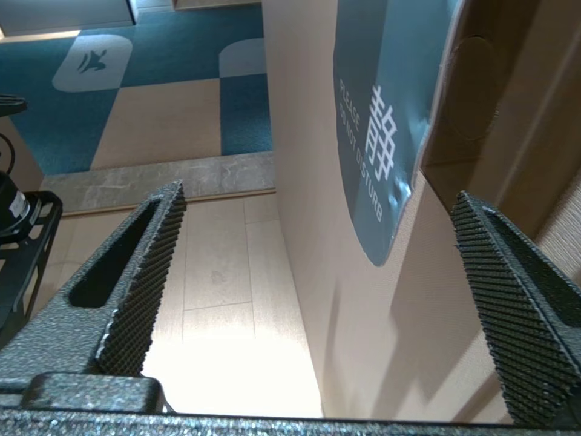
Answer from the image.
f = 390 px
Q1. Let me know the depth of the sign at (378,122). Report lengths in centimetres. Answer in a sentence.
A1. The range from the camera to the sign at (378,122) is 12.2cm.

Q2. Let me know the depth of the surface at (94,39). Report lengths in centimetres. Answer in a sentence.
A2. The range from the camera to the surface at (94,39) is 252.2cm.

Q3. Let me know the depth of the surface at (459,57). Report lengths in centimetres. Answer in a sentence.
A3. The range from the camera to the surface at (459,57) is 14.5cm.

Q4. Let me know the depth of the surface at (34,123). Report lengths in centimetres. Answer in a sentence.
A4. The range from the camera to the surface at (34,123) is 184.9cm.

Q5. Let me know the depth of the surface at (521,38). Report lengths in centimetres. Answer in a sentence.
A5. The range from the camera to the surface at (521,38) is 11.5cm.

